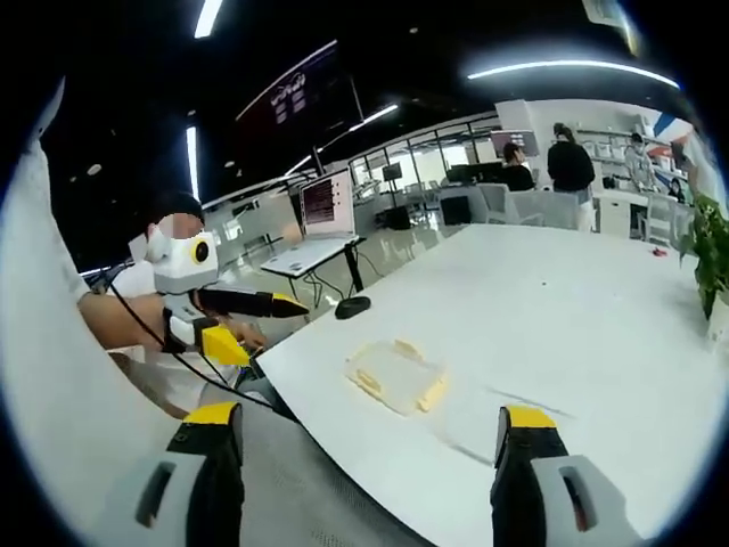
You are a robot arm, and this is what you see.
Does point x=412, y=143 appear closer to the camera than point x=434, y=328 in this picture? no
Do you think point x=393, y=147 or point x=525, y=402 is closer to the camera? point x=525, y=402
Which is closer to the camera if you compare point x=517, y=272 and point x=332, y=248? point x=517, y=272
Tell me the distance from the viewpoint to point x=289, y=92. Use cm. 56.9
